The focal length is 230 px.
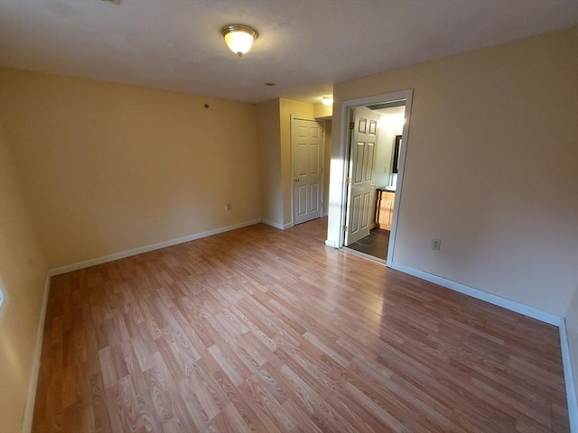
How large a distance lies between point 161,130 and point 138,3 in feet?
6.89

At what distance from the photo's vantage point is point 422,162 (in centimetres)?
240

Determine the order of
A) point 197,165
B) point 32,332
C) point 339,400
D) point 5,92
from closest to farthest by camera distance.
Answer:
point 339,400 < point 32,332 < point 5,92 < point 197,165

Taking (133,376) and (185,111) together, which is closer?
(133,376)

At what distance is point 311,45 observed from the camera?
186 centimetres

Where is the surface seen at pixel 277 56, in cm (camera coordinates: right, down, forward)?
(-10, -145, 207)

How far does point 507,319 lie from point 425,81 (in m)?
2.29

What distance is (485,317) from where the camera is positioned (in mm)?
2010

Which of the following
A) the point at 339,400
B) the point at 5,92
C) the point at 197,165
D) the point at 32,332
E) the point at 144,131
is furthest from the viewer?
the point at 197,165

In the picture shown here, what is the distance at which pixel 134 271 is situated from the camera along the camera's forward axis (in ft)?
9.29

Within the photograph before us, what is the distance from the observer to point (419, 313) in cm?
207

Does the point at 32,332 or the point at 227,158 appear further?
the point at 227,158

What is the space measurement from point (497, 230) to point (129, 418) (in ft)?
10.0

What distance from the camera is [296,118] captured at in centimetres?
398

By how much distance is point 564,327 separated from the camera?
70.8 inches

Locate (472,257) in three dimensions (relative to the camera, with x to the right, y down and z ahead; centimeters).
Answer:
(180, 40, 224)

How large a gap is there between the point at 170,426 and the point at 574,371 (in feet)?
7.83

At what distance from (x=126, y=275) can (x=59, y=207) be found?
1099 mm

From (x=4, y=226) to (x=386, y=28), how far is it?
3.15 metres

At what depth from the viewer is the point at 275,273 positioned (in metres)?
2.77

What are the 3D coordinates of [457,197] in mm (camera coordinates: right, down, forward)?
(1647, -190, 2238)

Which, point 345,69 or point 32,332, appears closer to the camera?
point 32,332

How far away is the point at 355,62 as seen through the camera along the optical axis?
7.28ft
